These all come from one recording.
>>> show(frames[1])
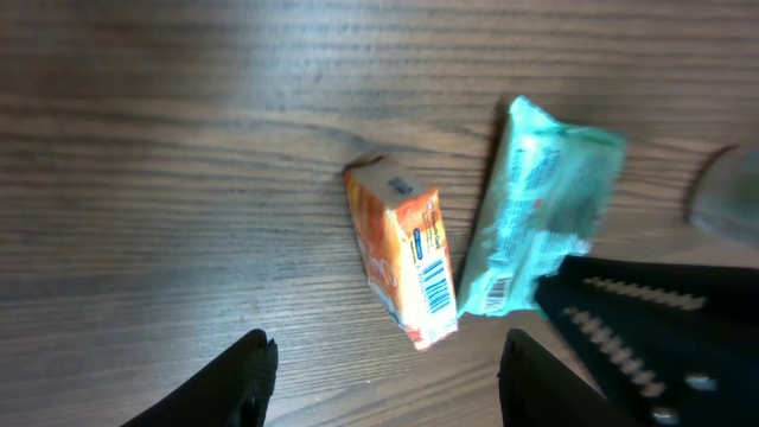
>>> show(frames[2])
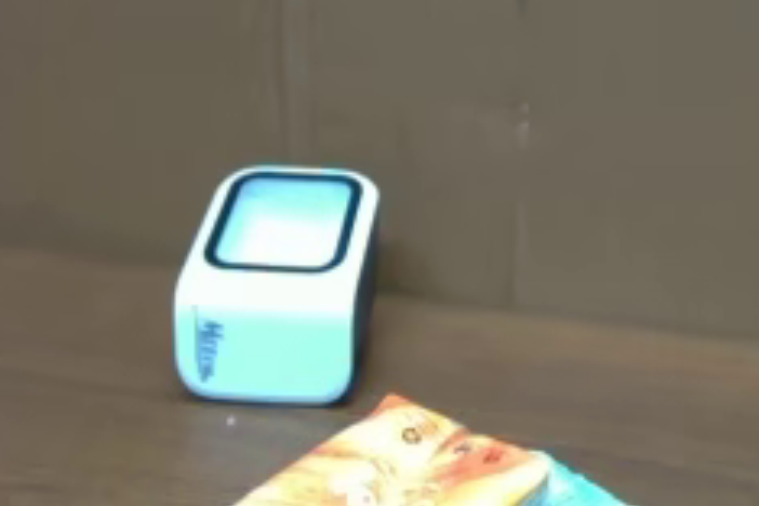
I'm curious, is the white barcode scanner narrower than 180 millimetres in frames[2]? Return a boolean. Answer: true
